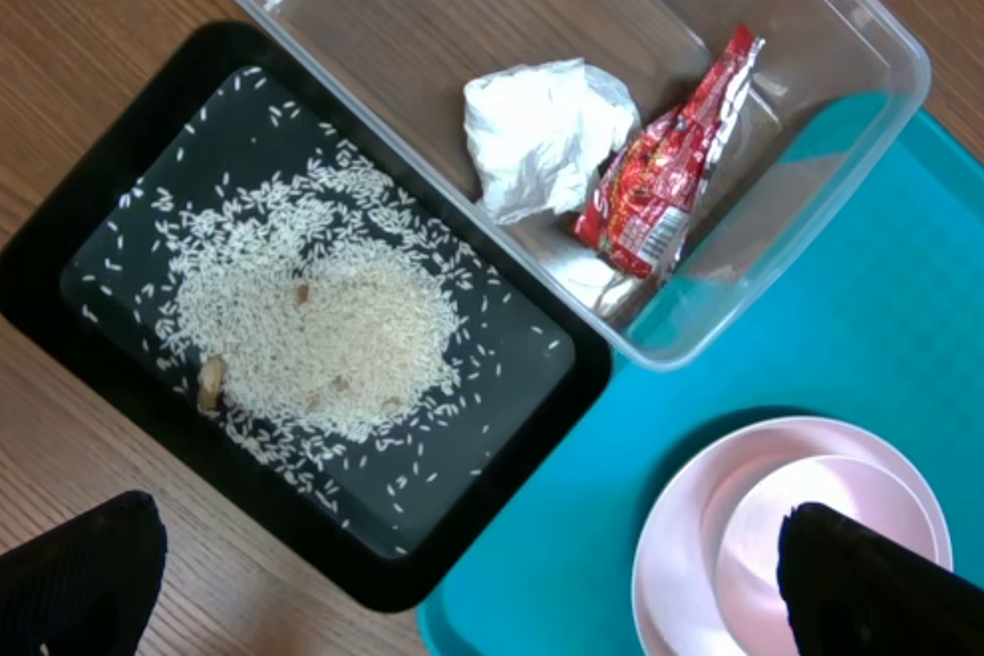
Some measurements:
Prompt: find the forward offset of the black tray @ (386,575) from the fingertips along the gripper's axis
Answer in inches. Digits only.
Response: 7.2

Prompt: In the image from the wrist camera, what shift lines the gripper up on the black tray @ (386,575)? Answer in inches. Digits only. Use signs: + is right and up.
Response: -1.9, -8.7

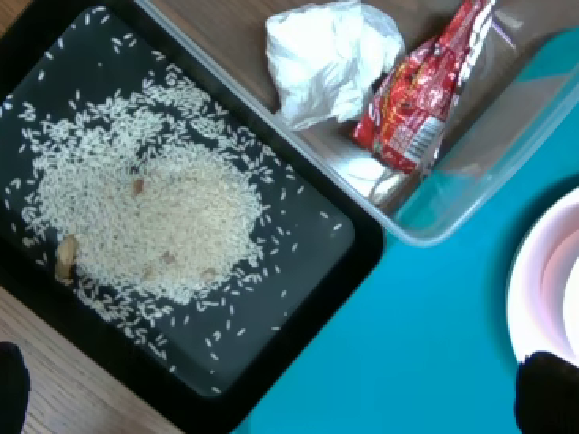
Prompt: find the forward offset of the white tissue @ (333,41) from the fingertips along the gripper's axis
Answer in inches. Digits only.
Response: 9.7

Prompt: In the image from the wrist camera, what shift lines the gripper up on the black tray @ (204,395)? Answer in inches. Digits only. Use signs: + is right and up.
Response: -2.0, -8.7

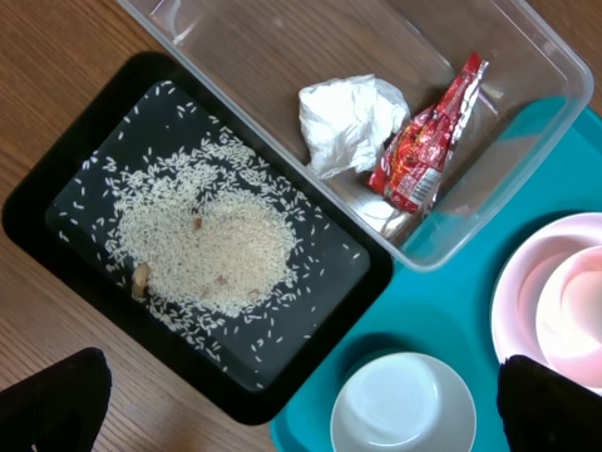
Prompt: find the forward offset of the black tray @ (47,193) from the fingertips along the gripper's axis
Answer in inches. Digits only.
Response: 9.7

Prompt: In the image from the wrist camera, what shift lines the gripper up on the white tissue @ (353,108)? Answer in inches. Digits only. Use signs: + is right and up.
Response: 1.4, 0.7

